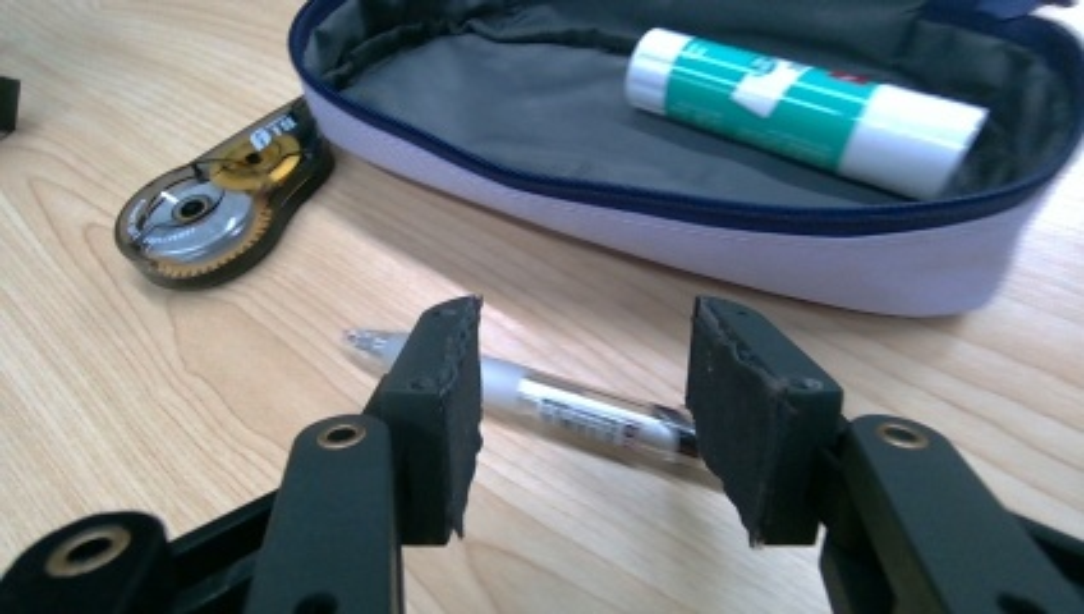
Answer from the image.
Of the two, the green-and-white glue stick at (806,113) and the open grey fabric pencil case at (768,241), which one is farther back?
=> The green-and-white glue stick.
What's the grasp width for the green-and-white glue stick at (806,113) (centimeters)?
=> About 2.5 centimeters.
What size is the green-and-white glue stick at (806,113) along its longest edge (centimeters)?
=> About 9.7 centimeters.
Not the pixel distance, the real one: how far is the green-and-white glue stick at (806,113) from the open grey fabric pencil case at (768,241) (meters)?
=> About 0.057 meters.
